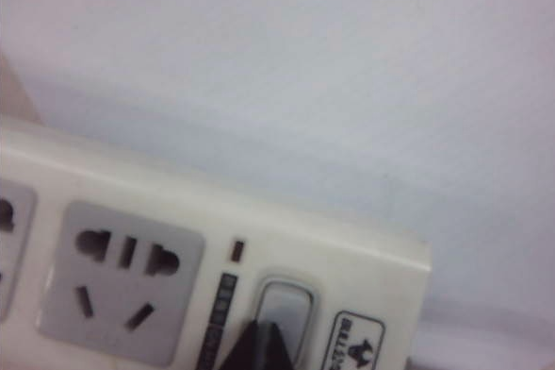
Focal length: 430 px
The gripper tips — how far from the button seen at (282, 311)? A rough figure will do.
The button seen at (282, 311) is 0.01 m away.

